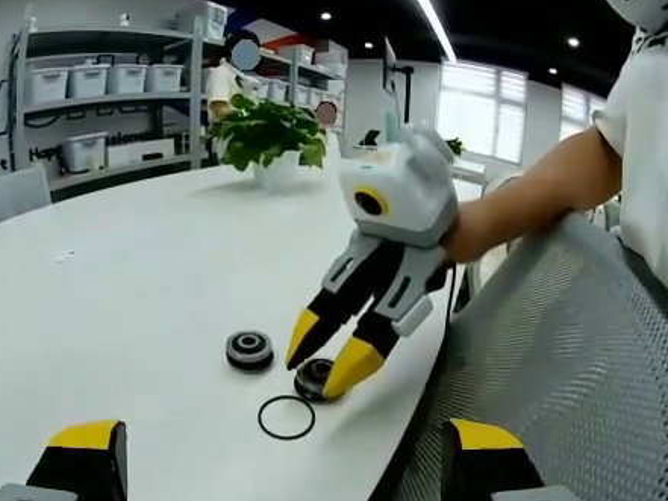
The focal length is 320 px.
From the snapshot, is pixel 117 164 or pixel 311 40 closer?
pixel 117 164

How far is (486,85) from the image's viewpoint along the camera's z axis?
4625 mm

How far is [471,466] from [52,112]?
2.702 meters

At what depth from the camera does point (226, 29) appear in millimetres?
2910

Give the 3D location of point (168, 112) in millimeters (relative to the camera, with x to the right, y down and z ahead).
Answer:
(-1465, -1311, 2481)

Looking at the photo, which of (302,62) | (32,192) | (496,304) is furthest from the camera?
(302,62)

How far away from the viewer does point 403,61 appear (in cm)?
515.4

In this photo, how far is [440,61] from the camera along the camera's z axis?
15.938 ft

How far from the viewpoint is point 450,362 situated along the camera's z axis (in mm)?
305

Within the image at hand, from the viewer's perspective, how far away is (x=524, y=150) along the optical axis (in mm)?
4610

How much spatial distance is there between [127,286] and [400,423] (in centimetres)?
37.3

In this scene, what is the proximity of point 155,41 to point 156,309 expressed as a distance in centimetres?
267.8

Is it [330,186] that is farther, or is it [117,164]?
[117,164]

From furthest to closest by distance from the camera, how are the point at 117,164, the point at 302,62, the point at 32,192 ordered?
the point at 302,62
the point at 117,164
the point at 32,192

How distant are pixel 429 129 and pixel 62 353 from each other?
15.31 inches

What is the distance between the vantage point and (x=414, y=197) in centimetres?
20.5

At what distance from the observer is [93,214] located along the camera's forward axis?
0.678 meters

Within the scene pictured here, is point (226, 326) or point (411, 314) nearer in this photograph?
point (411, 314)

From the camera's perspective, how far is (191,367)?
10.08 inches

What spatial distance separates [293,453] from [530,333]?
0.209m

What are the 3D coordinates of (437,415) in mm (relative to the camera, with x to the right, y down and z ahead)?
(93, 139, 241)

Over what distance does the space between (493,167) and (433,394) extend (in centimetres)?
557.9

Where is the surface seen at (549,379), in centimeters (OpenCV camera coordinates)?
(14.2, 7.7, 16.1)
